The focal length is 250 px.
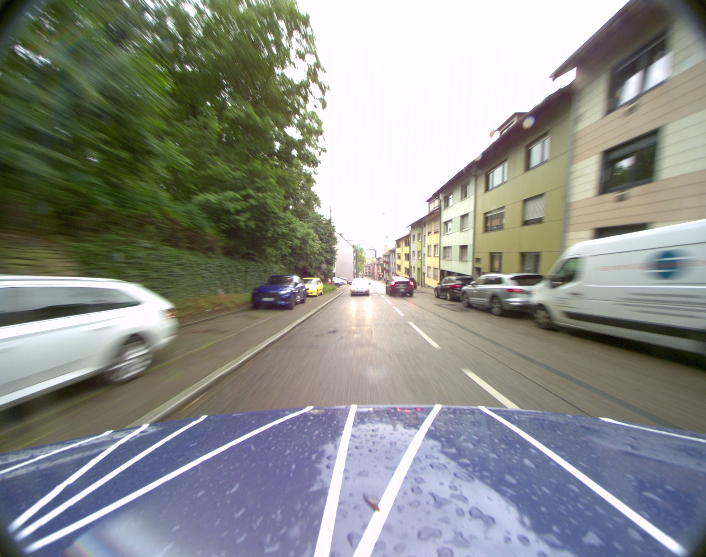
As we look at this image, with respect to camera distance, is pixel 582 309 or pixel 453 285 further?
pixel 453 285

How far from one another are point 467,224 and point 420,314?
13.5 metres

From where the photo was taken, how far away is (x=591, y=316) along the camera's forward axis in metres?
5.55

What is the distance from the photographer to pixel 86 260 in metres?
6.18

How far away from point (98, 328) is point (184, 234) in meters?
7.03

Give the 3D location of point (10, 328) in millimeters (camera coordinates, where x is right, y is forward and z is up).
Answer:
(-3417, 2505, -496)

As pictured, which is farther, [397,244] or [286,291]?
[397,244]

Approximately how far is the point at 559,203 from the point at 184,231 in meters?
15.3

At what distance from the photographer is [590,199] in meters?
9.28

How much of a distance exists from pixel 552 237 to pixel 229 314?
14.5m

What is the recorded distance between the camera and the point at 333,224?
97.7ft

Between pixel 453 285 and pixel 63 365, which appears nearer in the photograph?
pixel 63 365

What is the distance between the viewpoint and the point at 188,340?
252 inches

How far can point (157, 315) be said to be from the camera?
4202 millimetres

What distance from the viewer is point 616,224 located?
8.32m

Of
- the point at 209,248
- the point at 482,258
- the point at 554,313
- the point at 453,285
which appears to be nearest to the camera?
the point at 554,313

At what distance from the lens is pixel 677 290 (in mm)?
4033

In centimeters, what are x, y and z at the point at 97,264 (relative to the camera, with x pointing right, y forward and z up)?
(-652, 641, 37)

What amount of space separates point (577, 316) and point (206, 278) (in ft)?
41.6

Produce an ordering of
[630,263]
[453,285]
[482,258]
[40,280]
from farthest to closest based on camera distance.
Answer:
[482,258] > [453,285] > [40,280] > [630,263]

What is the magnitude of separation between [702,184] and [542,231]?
5686 millimetres

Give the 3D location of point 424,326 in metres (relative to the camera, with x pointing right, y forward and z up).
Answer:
(2.39, 8.33, -1.61)

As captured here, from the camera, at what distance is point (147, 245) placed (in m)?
7.88
